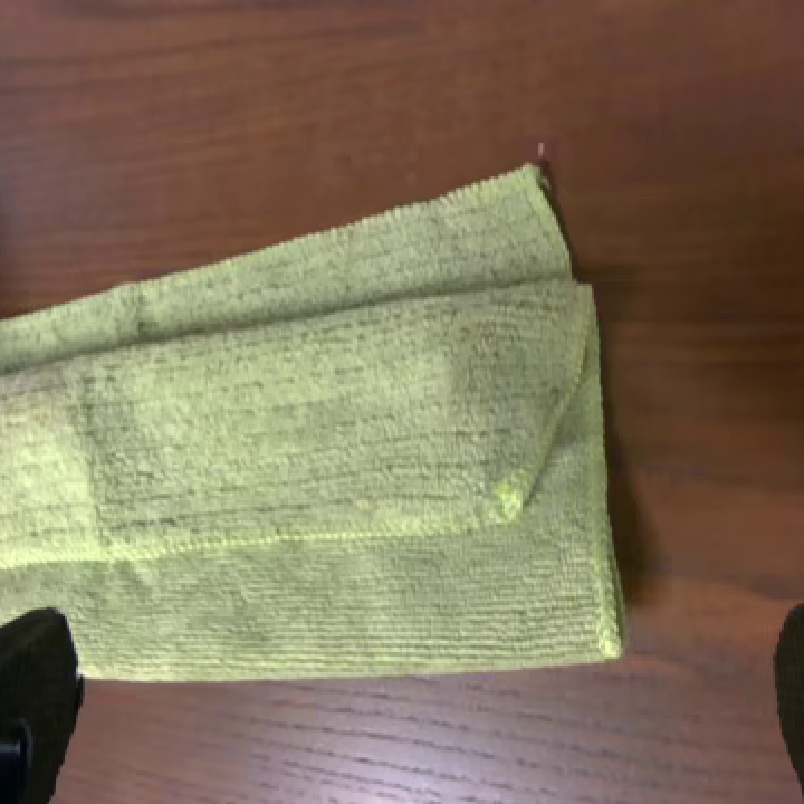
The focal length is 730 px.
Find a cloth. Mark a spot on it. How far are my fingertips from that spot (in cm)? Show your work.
Where the fingertips would meet: at (414, 664), depth ~ 9.5 cm
Cloth: at (255, 456), depth ~ 20.4 cm
Forward = object depth - fingertip depth = 20.4 - 9.5 = 10.9 cm
Right of the fingertips ~ -4.5 cm
Down from the fingertips ~ -1.9 cm
Straight-line distance = sqrt(forward**2 + right**2 + down**2) = sqrt(10.9**2 + (-4.5)**2 + (-1.9)**2) = 11.9 cm
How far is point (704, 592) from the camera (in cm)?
17.5
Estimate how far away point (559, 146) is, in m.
0.205
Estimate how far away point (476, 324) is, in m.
0.177
